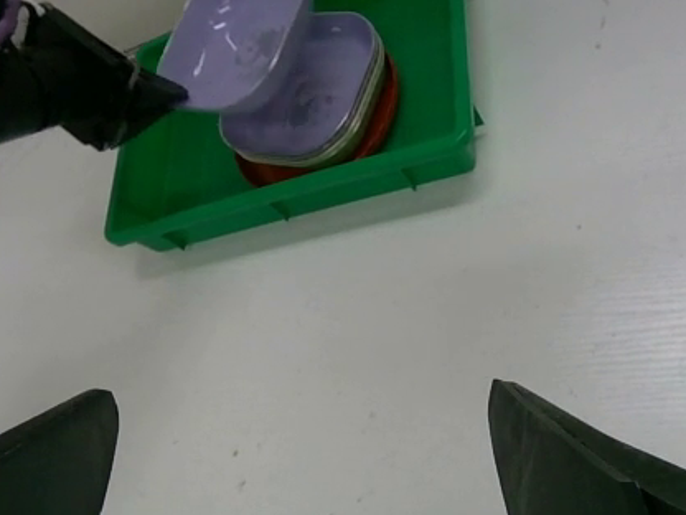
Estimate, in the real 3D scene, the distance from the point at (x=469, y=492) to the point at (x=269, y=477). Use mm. ~165 millimetres
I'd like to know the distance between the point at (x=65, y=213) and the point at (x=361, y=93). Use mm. ~435 millimetres
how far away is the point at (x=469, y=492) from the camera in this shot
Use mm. ~431 millimetres
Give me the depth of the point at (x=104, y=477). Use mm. ~136 millimetres
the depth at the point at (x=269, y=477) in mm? ~508 millimetres
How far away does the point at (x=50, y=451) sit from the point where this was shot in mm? ~110 millimetres
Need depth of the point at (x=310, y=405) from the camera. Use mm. ~517 millimetres
